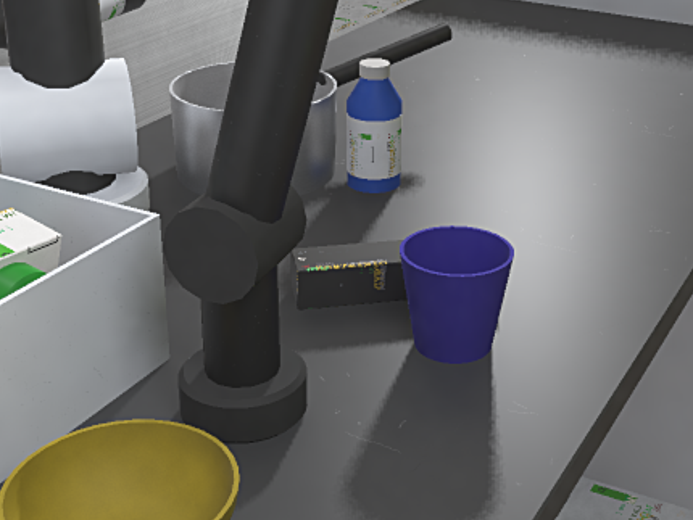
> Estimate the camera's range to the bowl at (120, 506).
It's 74.0 centimeters away.
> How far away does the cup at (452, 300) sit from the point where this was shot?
I'd estimate 85.9 centimeters.
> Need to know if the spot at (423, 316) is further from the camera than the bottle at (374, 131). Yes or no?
no
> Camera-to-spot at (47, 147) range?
The camera is 105.5 centimeters from the spot at (47, 147).
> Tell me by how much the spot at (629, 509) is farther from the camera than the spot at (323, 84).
That's about 90.9 centimeters.
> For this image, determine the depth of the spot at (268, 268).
76.0 centimeters, roughly.
